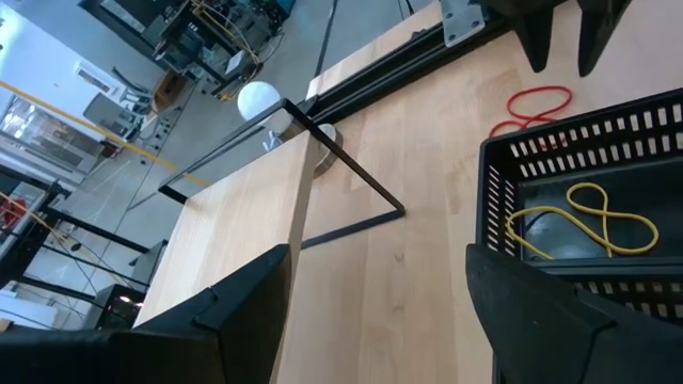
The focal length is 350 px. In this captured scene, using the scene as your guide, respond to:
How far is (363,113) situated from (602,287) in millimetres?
397

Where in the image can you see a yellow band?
(605,214)

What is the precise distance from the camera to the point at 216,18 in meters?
3.875

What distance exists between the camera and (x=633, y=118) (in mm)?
232

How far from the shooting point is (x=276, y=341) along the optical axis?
3.57 inches

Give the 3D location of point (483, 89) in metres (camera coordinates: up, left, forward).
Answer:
(0.122, -0.160, 0.394)

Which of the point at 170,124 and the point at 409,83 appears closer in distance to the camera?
the point at 409,83

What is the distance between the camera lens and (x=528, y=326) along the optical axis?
0.244ft

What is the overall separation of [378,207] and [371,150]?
0.321 ft

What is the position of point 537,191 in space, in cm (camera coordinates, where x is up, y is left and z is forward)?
(0.3, -16.2, 28.7)

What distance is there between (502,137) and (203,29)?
4400mm

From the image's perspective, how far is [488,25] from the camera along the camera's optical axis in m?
0.413

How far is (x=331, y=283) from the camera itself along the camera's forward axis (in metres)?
0.392

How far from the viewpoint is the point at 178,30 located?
378.1 cm

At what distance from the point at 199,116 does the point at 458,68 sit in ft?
15.321

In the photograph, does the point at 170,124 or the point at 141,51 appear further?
the point at 170,124

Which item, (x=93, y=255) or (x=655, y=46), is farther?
(x=93, y=255)

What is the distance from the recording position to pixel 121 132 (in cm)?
453.0
